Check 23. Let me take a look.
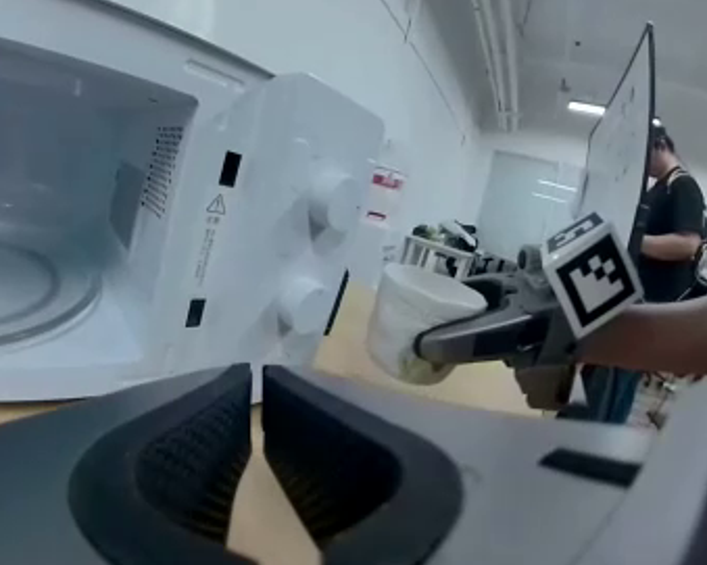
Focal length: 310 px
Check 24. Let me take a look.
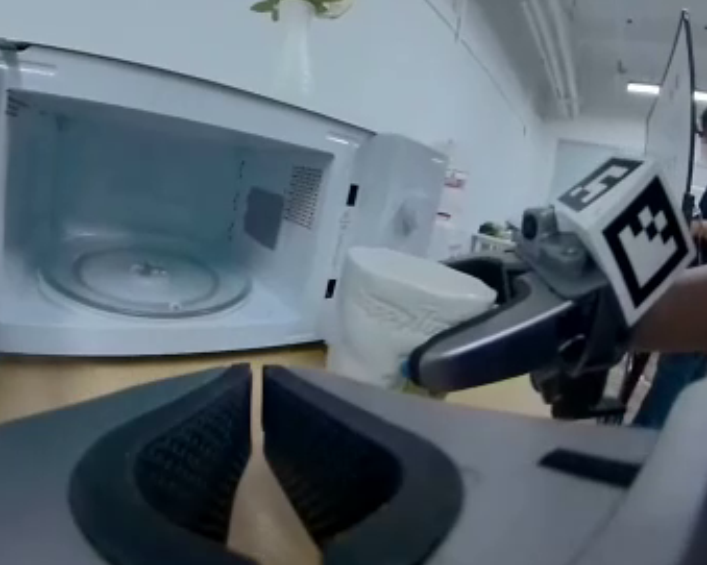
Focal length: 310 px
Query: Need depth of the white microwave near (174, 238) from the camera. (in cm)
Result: Maybe 44.4 cm.
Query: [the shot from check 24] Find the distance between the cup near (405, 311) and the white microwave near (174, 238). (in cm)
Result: 41.6 cm or so.
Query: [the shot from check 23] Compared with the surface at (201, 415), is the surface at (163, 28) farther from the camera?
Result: Yes
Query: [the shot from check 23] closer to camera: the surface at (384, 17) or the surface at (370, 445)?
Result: The surface at (370, 445).
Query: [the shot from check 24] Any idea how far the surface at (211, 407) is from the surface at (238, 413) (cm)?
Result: Around 1.8 cm.
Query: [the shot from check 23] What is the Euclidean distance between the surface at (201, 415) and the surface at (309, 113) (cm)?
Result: Roughly 16.7 cm in a straight line.
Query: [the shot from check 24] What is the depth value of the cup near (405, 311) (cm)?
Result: That's 17.9 cm.
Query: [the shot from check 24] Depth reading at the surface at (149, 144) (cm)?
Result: Around 36.4 cm.
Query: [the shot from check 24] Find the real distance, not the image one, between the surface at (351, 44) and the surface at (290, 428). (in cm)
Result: That's roughly 154.0 cm.
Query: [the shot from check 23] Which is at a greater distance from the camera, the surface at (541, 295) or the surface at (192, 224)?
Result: the surface at (541, 295)
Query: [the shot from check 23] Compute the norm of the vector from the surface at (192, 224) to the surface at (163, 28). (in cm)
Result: Around 11.7 cm, point to point.
